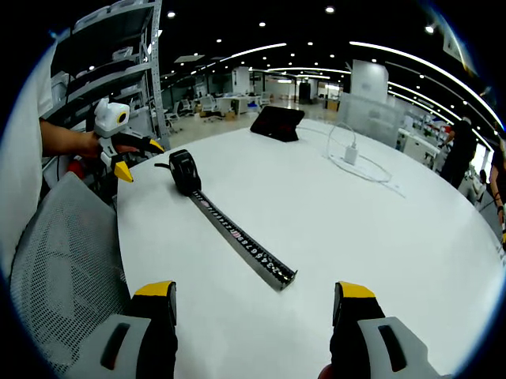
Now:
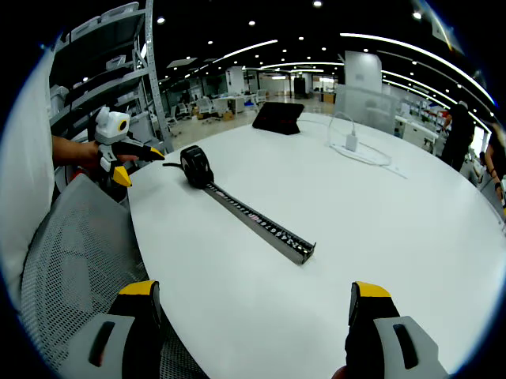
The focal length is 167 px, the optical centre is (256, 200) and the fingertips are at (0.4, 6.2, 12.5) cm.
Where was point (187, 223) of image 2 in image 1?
[170, 232]
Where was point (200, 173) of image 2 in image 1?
[186, 180]
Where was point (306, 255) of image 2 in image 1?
[285, 283]
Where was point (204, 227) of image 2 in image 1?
[185, 238]
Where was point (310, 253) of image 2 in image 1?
[290, 281]
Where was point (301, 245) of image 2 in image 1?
[281, 271]
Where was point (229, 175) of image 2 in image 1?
[217, 182]
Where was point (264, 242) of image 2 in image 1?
[244, 263]
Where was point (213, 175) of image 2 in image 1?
[201, 182]
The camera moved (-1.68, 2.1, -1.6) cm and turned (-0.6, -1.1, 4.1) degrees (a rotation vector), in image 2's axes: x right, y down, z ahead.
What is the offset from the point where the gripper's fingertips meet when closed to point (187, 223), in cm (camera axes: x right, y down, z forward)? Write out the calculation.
Same point in image 1: (170, 232)
Lens distortion: too large to triangulate
Estimated depth ≈ 25.2 cm
Right of the camera ≈ -11.0 cm
Down from the camera ≈ 3.7 cm
Offset = (right, down, depth) − fingertips = (-11.0, 3.7, 25.2) − (0.4, 6.2, 12.5) = (-11.4, -2.5, 12.7) cm
Between the fingers? no
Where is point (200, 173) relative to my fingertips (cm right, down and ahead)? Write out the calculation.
Same point in image 1: (186, 180)
Lens distortion: too large to triangulate
Estimated depth ≈ 32.7 cm
Right of the camera ≈ -11.4 cm
Down from the camera ≈ -5.5 cm
Offset = (right, down, depth) − fingertips = (-11.4, -5.5, 32.7) − (0.4, 6.2, 12.5) = (-11.8, -11.7, 20.2) cm
Between the fingers? no
